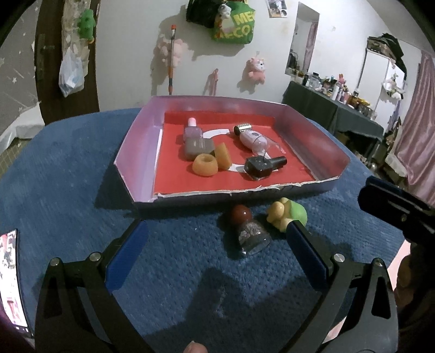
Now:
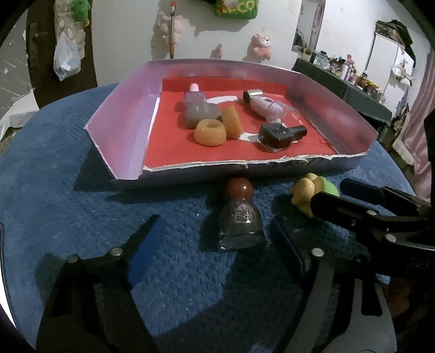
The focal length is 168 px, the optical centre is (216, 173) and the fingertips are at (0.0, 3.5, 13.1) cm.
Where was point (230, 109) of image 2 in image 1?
[222, 145]
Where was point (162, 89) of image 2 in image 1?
[164, 121]
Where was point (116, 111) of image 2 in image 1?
[132, 146]
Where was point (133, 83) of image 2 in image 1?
[142, 119]
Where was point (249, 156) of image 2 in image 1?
[235, 185]
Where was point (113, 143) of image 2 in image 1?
[131, 173]
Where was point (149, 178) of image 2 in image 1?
[161, 202]
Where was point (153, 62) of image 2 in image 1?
[157, 97]
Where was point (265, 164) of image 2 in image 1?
[244, 192]
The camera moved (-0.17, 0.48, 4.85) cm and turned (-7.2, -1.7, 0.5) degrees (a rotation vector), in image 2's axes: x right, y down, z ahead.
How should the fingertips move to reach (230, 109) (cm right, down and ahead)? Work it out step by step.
In image 1: (222, 145)
Lens distortion: too large to triangulate
Estimated depth ≈ 18.3 cm
Right of the camera ≈ 1.7 cm
Down from the camera ≈ -7.4 cm
Offset = (right, down, depth) − fingertips = (1.7, -7.4, 18.3) − (0.0, 3.5, 13.1) = (1.7, -10.9, 5.2) cm
Would the fingertips close on that exact spot? no
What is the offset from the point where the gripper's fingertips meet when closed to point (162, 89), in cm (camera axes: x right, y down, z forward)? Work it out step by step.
In image 1: (164, 121)
Lens distortion: too large to triangulate
Estimated depth ≈ 26.8 cm
Right of the camera ≈ -9.8 cm
Down from the camera ≈ -15.4 cm
Offset = (right, down, depth) − fingertips = (-9.8, -15.4, 26.8) − (0.0, 3.5, 13.1) = (-9.8, -18.9, 13.7) cm
Would the fingertips close on that exact spot? no
